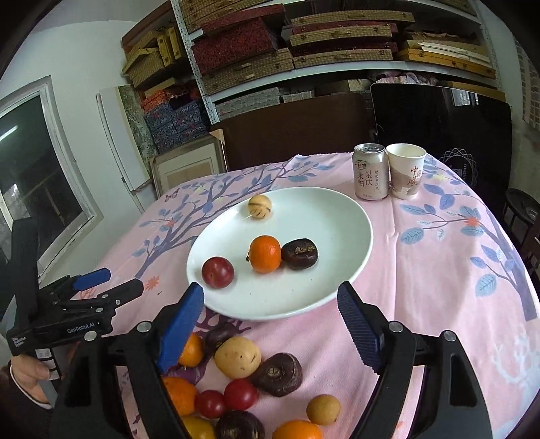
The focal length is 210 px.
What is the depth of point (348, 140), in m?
0.965
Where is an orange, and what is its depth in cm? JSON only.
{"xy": [265, 250], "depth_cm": 23.9}
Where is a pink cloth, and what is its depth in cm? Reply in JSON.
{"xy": [443, 267], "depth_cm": 18.0}
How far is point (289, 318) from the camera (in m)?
0.208
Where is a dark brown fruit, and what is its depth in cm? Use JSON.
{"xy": [278, 375], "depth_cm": 14.5}
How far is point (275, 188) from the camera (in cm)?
45.1
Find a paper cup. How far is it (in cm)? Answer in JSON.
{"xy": [405, 157], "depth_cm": 25.4}
